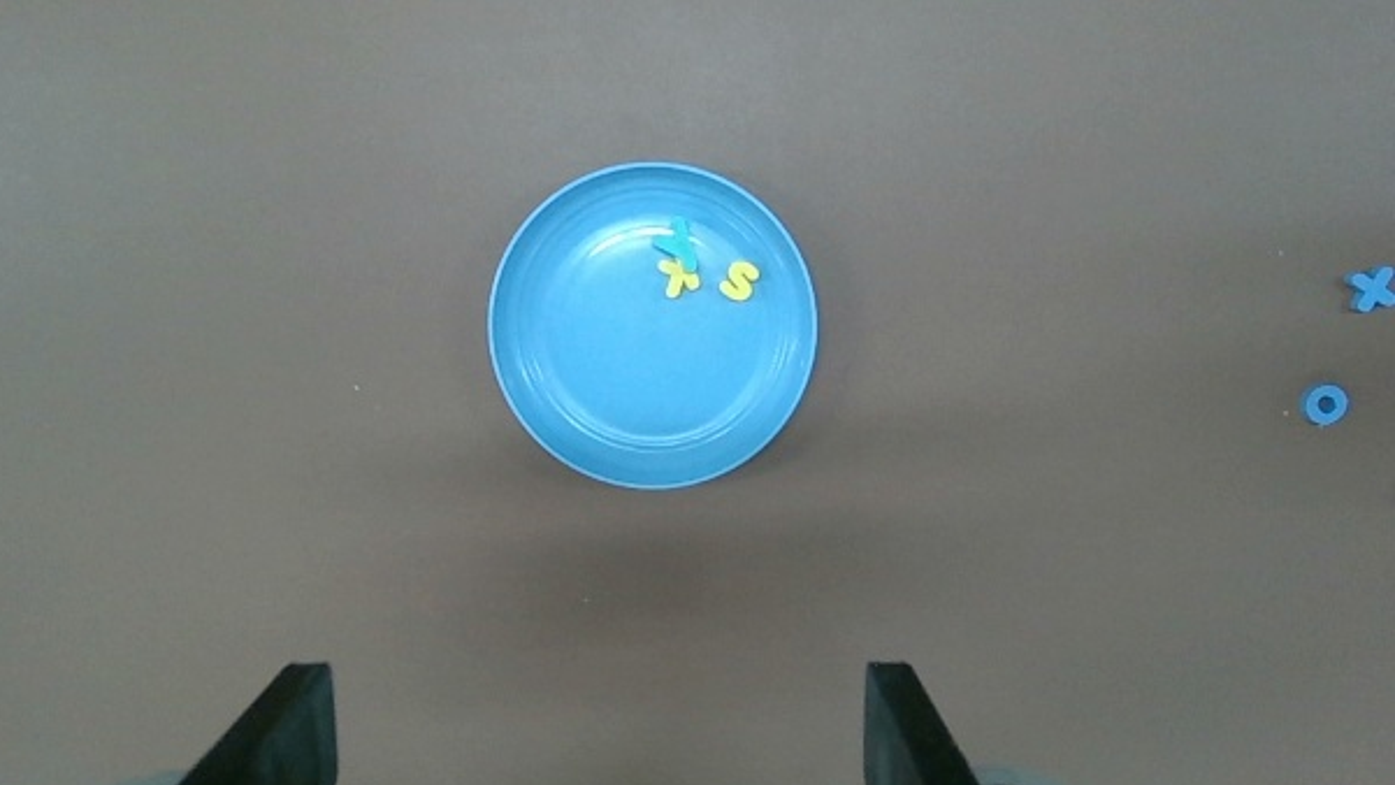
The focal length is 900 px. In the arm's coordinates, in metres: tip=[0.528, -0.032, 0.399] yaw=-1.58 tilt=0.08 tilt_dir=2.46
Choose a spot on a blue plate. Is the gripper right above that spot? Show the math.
Blue plate: pixel (648, 389)
Spot straight below the gripper: (676, 344)
Offset right in the picture ≈ -0.018 m
Offset up in the picture ≈ -0.027 m
Picture right, in the arm's axes = (cos(yaw), sin(yaw)) = (cos(-1.58), sin(-1.58)) = (-0.009, -1.000)
Picture up, in the arm's axes = (-sin(yaw), cos(yaw)) = (1.000, -0.009)
Move = offset right · picture right + offset up · picture up = -0.018 · (-0.009, -1.000) + (-0.027) · (1.000, -0.009) = (-0.027, 0.018) m
Target = tip + move = (0.528, -0.032) + (-0.027, 0.018) = (0.501, -0.014) m
Distance to move = √((-0.027)² + 0.018²) = 0.032 m
Lined up (within 0.02 m)? 0.032 ≥ 0.02, so no
